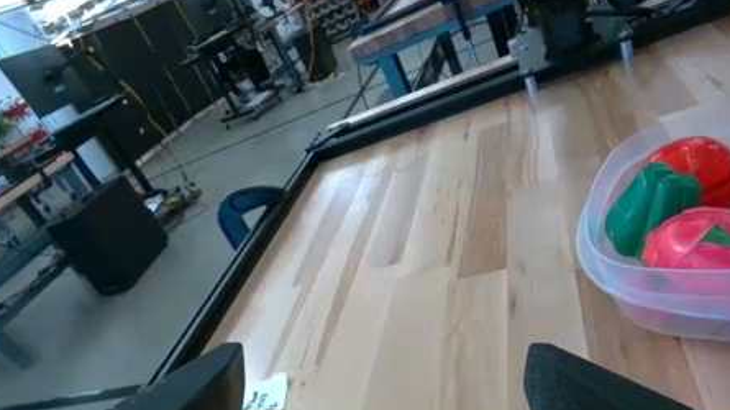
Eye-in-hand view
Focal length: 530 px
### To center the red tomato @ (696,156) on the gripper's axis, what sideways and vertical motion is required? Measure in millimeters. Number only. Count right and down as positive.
+183, -19

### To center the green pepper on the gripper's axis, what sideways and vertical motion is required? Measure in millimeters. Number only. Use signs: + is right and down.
+156, -3

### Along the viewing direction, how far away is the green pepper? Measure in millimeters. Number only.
279

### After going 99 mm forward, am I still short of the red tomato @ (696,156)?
Yep

